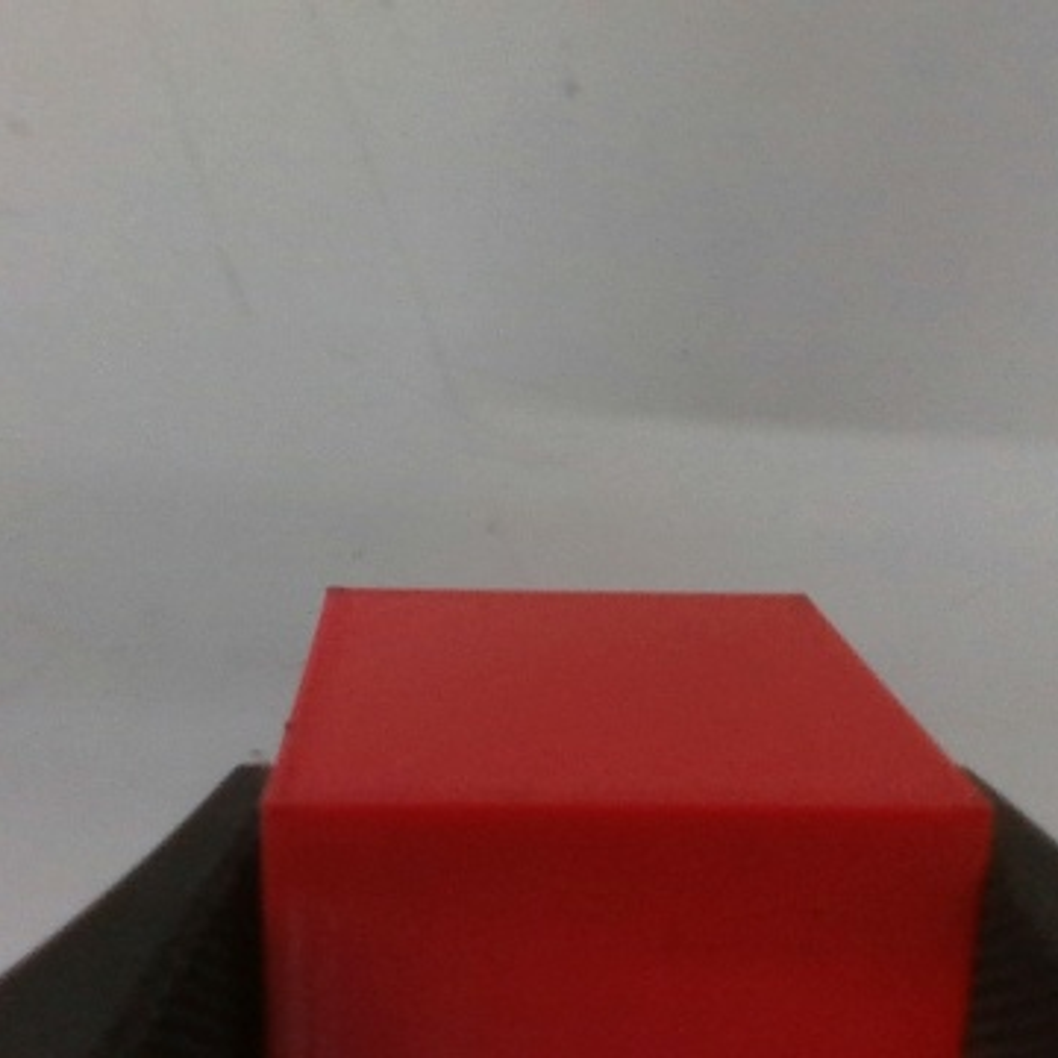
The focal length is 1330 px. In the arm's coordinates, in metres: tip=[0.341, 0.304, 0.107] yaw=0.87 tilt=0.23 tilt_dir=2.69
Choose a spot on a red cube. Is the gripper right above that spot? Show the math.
Red cube: at (627, 833)
Where the gripper would land: (589, 881)
Error right in the picture: about 0.004 m
Error up in the picture: about 0.011 m
Picture right, in the arm's axes = (cos(yaw), sin(yaw)) = (cos(0.87), sin(0.87)) = (0.645, 0.764)
Picture up, in the arm's axes = (-sin(yaw), cos(yaw)) = (-0.764, 0.645)
Move = error right * picture right + error up * picture up = 0.004 * (0.645, 0.764) + 0.011 * (-0.764, 0.645) = (-0.006, 0.010) m
Target = tip + move = (0.341, 0.304) + (-0.006, 0.010) = (0.335, 0.314) m
Length of the move = sqrt((-0.006)^2 + 0.010^2) = 0.012 m
Lined up (within 0.02 m)? 0.012 < 0.02, so yes
